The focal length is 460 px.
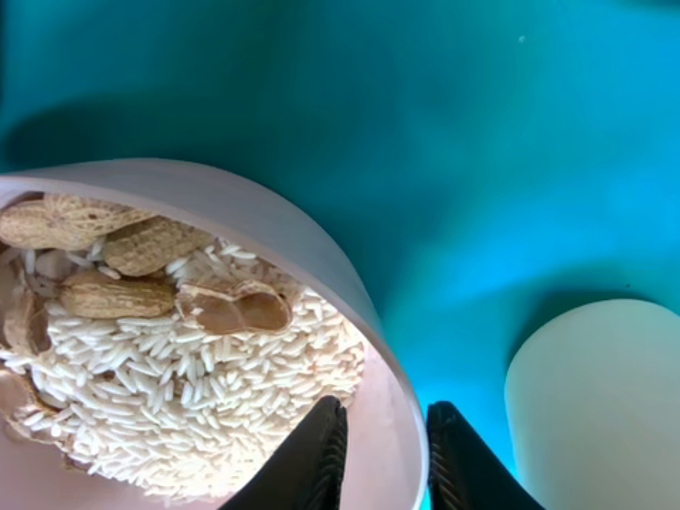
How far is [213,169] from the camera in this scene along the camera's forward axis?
0.107m

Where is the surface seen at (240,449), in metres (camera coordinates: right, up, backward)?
(-0.026, -0.051, -0.124)

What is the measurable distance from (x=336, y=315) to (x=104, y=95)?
7.0cm

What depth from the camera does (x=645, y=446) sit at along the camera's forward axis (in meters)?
0.079

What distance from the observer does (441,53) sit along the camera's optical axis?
0.314ft

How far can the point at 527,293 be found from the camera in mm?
122

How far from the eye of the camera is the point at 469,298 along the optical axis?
0.406 ft

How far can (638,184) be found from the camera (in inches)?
4.18

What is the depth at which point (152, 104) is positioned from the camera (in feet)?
0.341

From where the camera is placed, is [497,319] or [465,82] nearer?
[465,82]

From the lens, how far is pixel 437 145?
0.105 m

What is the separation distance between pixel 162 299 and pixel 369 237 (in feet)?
0.164

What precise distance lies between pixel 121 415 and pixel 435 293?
3.24 inches

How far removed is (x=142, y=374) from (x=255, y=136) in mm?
60

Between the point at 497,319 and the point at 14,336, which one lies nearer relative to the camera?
the point at 14,336

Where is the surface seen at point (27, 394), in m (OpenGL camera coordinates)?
(-0.071, -0.032, -0.113)

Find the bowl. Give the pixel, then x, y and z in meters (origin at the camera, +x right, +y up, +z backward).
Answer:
(292,214), at (-0.010, 0.009, -0.104)
